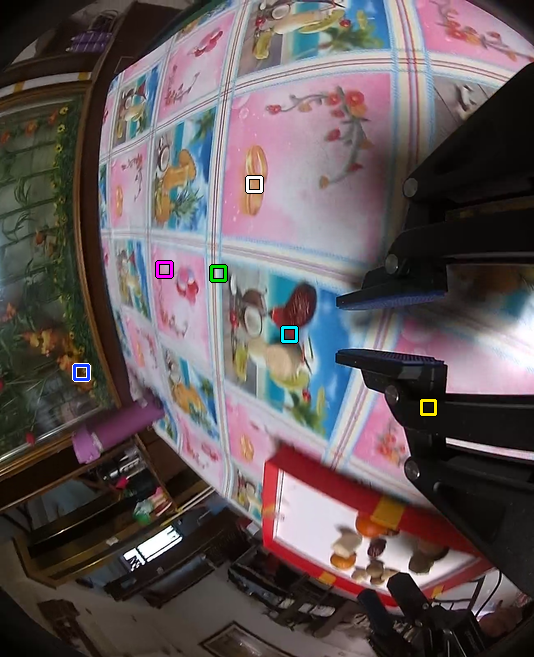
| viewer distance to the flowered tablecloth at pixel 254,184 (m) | 0.157 |
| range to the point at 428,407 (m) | 0.060 |
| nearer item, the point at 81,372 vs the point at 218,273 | point at 218,273 |
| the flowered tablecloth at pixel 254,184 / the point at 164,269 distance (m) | 0.168 |
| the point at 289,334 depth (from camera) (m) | 0.183 |
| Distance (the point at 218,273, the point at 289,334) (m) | 0.083 |
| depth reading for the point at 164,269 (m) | 0.272 |
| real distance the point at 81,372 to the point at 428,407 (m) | 1.440 |
